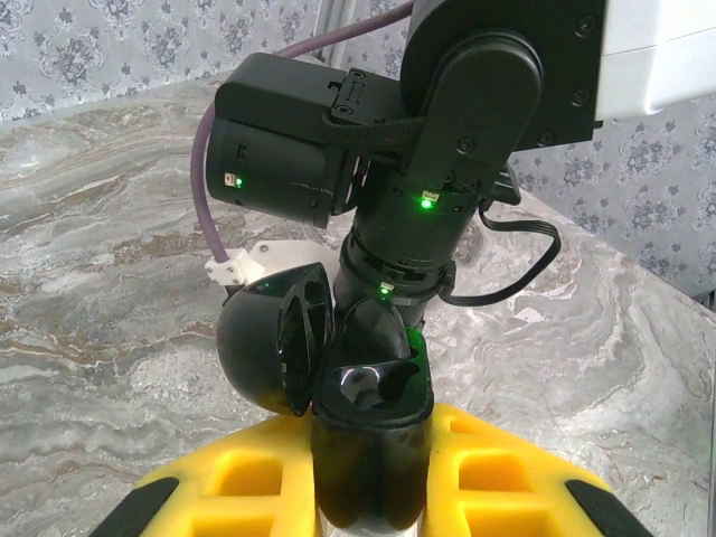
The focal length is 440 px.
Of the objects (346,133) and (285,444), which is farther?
(346,133)

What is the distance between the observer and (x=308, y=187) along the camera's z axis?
7.71 inches

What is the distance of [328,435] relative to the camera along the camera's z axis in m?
0.067

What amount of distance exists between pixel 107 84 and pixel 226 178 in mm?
435

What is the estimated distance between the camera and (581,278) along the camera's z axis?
1.742 feet

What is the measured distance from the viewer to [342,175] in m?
0.198

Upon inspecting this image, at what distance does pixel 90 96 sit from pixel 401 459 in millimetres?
590

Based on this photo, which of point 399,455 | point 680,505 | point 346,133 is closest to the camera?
point 399,455

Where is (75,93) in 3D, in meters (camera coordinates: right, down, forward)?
(-0.324, -0.198, 0.488)

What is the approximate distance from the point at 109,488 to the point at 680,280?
29.11 inches

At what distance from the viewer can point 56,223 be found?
0.366m

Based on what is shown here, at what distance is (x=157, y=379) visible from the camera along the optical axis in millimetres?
305

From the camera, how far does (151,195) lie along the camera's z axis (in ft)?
1.373

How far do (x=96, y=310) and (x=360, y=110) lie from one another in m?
0.263

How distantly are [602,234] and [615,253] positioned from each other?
0.095m

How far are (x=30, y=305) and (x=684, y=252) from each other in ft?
2.516

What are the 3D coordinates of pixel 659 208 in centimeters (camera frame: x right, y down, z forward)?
(41.9, -8.6, 61.6)

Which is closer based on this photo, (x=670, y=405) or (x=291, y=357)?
(x=291, y=357)

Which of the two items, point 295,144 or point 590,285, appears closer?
point 295,144

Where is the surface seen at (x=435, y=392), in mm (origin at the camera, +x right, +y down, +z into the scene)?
(60, 102, 364)

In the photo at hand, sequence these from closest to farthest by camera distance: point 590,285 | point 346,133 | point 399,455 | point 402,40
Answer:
point 399,455
point 346,133
point 590,285
point 402,40

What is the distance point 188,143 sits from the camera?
48.6 centimetres

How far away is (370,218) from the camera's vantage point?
0.697 ft
